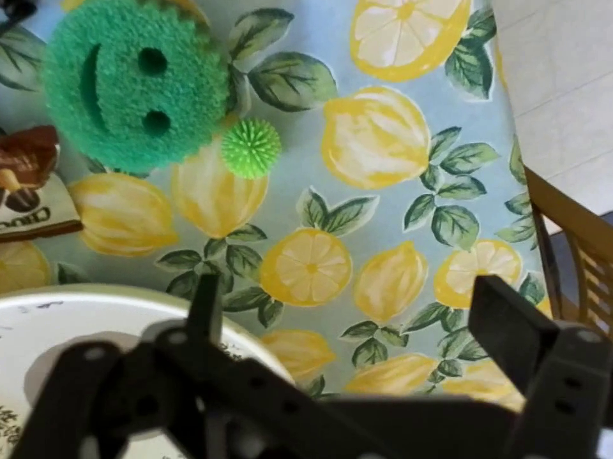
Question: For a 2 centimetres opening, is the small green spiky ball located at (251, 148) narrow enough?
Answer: No

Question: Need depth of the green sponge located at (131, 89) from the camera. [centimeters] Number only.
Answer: 25.1

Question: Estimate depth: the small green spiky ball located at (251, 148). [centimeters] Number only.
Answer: 28.4

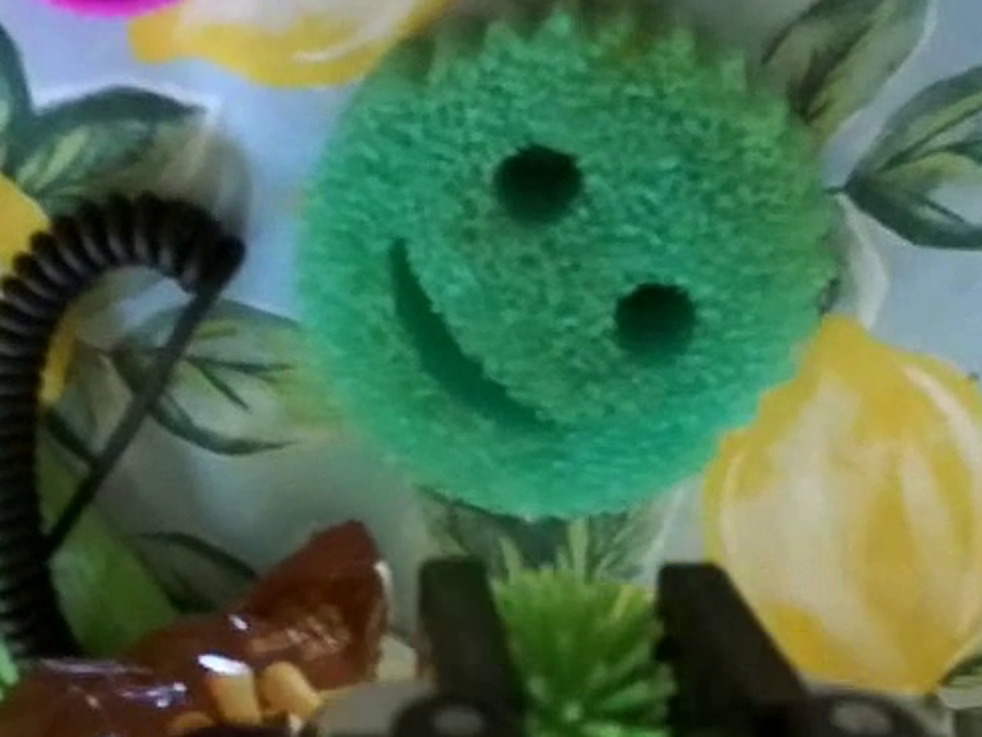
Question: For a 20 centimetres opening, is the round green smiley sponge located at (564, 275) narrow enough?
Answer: Yes

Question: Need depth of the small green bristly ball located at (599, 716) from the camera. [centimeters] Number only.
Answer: 16.2

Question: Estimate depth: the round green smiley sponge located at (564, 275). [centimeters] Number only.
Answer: 26.6

